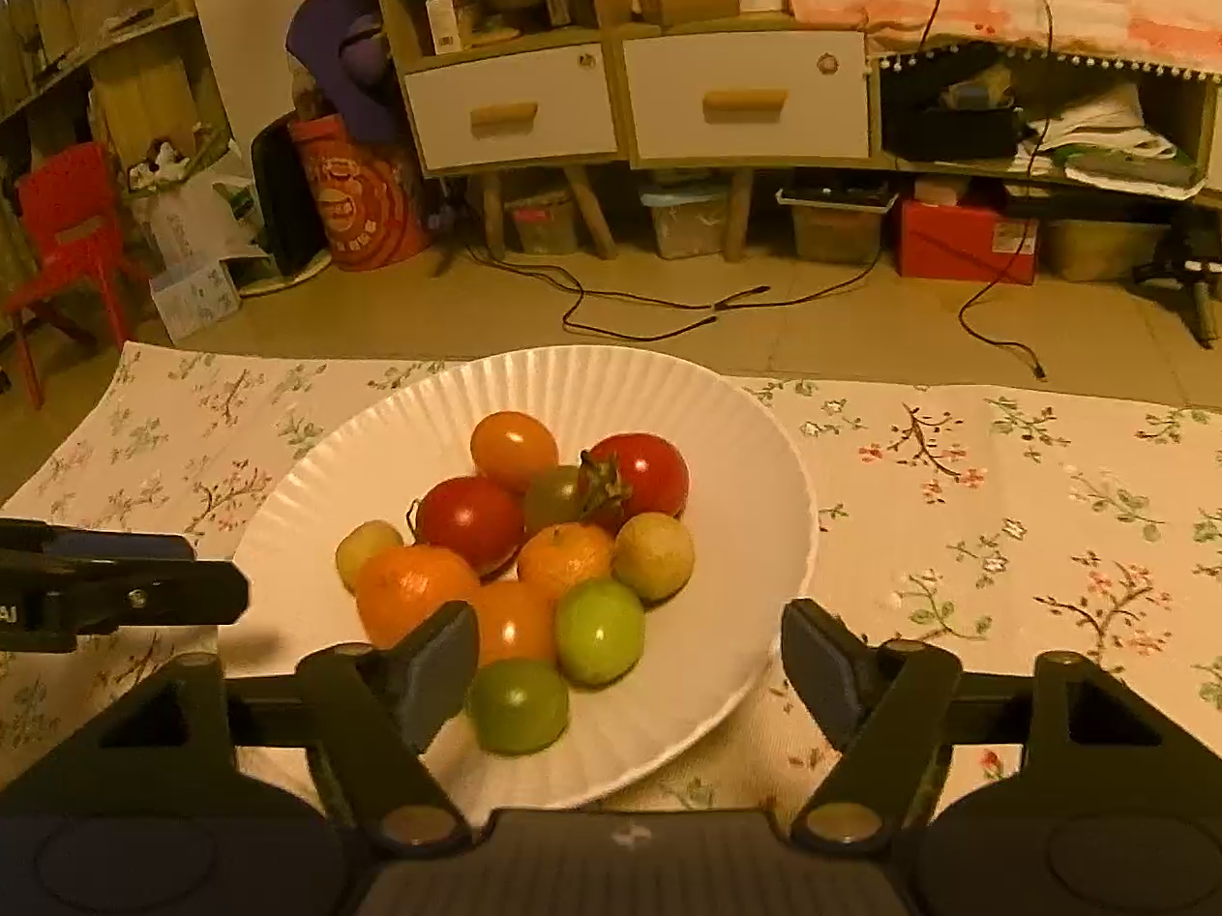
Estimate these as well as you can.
the green fruit near [599, 620] - width:
25 mm
more distant: the yellowish fruit near [369, 538] or the green fruit near [599, 620]:
the yellowish fruit
estimated 3D distance, the white fluted paper plate near [750, 516] to the yellowish fruit near [369, 538]:
136 mm
